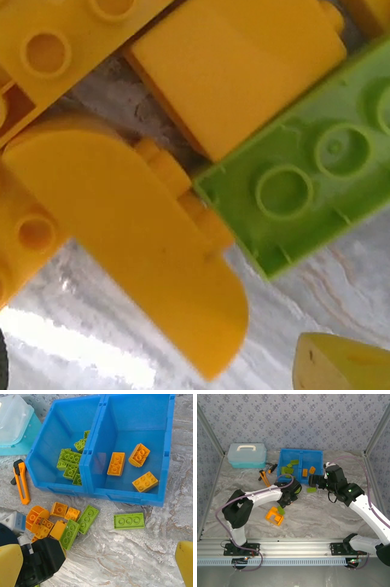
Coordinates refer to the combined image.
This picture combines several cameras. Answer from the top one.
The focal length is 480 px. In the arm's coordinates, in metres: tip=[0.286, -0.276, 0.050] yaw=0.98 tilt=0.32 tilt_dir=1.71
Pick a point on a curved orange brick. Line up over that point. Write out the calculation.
Curved orange brick: at (134, 234)
Going straight down, the gripper lands at: (116, 285)
Error right in the image ≈ -0.001 m
Error up in the image ≈ 0.026 m
Image right, in the arm's axes = (cos(yaw), sin(yaw)) = (cos(0.98), sin(0.98)) = (0.557, 0.830)
Image up, in the arm's axes = (-sin(yaw), cos(yaw)) = (-0.830, 0.557)
Move = error right * image right + error up * image up = -0.001 * (0.557, 0.830) + 0.026 * (-0.830, 0.557) = (-0.022, 0.014) m
Goal = tip + move = (0.286, -0.276) + (-0.022, 0.014) = (0.264, -0.262) m
Length of the move = sqrt((-0.022)^2 + 0.014^2) = 0.026 m
Lined up before moving (within 0.02 m)? 0.026 >= 0.02, so no
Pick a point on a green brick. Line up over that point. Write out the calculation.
Green brick: at (351, 144)
Going straight down, the gripper lands at: (116, 285)
Error right in the image ≈ 0.053 m
Error up in the image ≈ 0.038 m
Image right, in the arm's axes = (cos(yaw), sin(yaw)) = (cos(0.98), sin(0.98)) = (0.557, 0.830)
Image up, in the arm's axes = (-sin(yaw), cos(yaw)) = (-0.830, 0.557)
Move = error right * image right + error up * image up = 0.053 * (0.557, 0.830) + 0.038 * (-0.830, 0.557) = (-0.002, 0.065) m
Goal = tip + move = (0.286, -0.276) + (-0.002, 0.065) = (0.284, -0.211) m
Length of the move = sqrt((-0.002)^2 + 0.065^2) = 0.065 m
Lined up before moving (within 0.02 m)? 0.065 >= 0.02, so no
